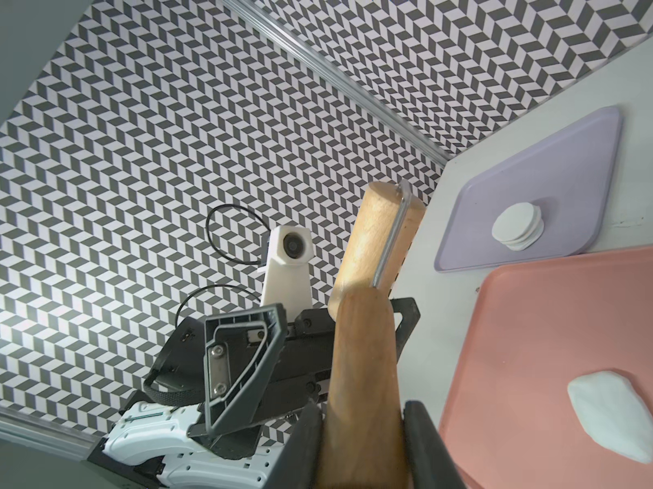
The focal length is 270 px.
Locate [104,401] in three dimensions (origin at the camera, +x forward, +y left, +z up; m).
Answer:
(0.637, 0.502, -0.333)

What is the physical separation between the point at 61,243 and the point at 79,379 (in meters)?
0.28

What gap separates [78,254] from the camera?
63.6 centimetres

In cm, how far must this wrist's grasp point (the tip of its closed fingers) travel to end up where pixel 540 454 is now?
29.1

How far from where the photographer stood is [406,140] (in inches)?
32.46

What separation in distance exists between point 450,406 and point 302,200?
561 millimetres

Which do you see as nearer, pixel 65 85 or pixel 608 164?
pixel 608 164

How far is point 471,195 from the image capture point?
59.3 cm

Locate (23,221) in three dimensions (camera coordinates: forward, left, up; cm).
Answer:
(61.9, 64.1, 4.4)

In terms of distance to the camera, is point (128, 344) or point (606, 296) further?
point (128, 344)

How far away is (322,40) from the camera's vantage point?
0.71 metres

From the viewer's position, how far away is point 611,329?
247mm

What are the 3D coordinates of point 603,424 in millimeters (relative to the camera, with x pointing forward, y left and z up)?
(211, -231, -140)

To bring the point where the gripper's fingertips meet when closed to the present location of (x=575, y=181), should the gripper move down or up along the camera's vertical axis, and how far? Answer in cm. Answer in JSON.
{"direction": "up", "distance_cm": 13.6}

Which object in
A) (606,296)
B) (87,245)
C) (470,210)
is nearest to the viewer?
(606,296)

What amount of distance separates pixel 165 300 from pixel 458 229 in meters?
0.69

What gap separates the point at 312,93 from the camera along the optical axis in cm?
76.9

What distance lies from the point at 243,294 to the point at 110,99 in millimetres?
515

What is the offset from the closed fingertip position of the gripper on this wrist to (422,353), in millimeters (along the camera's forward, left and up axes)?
(385, -164, -129)

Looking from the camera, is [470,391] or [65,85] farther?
[65,85]

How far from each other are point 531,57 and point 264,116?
1.933 ft

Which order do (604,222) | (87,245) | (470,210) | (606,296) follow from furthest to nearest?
1. (87,245)
2. (470,210)
3. (604,222)
4. (606,296)

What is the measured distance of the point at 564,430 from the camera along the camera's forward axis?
0.799 feet

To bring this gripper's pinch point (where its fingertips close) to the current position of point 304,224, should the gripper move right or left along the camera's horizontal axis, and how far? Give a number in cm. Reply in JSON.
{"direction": "left", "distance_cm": 6.7}

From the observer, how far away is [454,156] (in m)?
0.79

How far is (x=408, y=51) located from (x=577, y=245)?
0.52 meters

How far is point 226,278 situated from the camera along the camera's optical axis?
0.71 m
